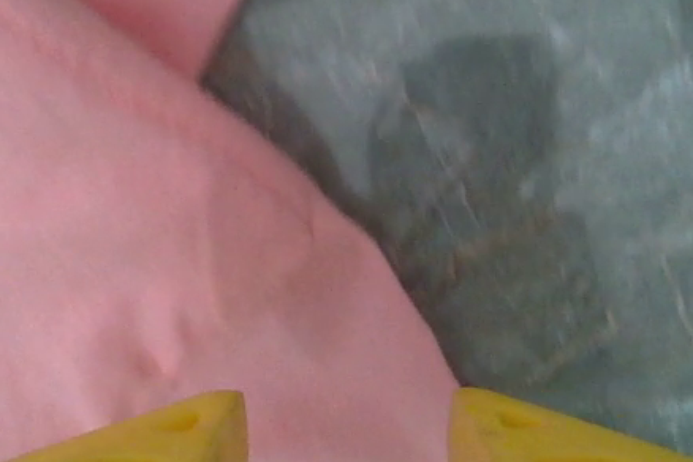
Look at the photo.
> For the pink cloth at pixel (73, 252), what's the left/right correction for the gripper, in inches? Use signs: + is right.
-2.1
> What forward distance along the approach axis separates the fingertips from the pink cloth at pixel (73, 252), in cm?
3.5
